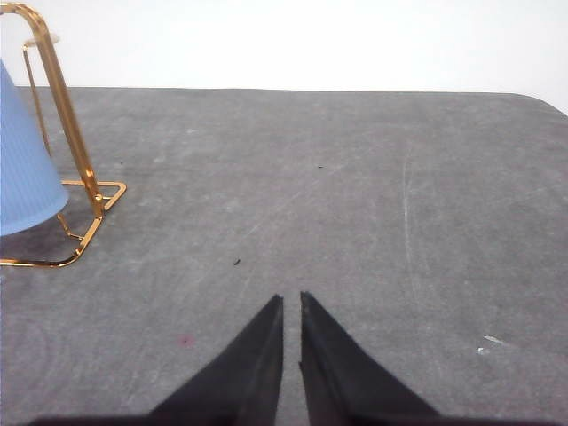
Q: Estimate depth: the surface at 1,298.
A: 27.8 cm.
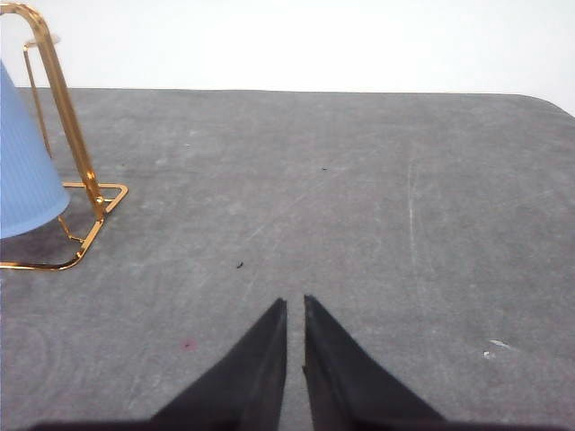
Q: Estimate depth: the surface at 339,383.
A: 7.8 cm.
